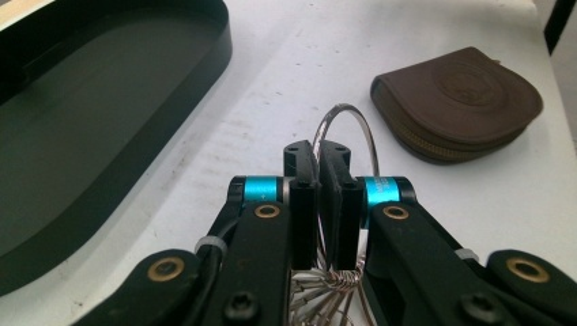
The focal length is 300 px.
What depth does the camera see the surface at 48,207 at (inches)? Approximately 6.9 in.
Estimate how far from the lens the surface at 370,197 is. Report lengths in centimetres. Depth: 8.7 cm.
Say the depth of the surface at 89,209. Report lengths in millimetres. About 156 mm from the camera.
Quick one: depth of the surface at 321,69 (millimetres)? The depth is 259 mm.
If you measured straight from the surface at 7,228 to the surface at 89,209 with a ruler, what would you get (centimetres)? 5.5 cm or so.
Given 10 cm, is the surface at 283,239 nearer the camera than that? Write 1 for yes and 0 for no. 1
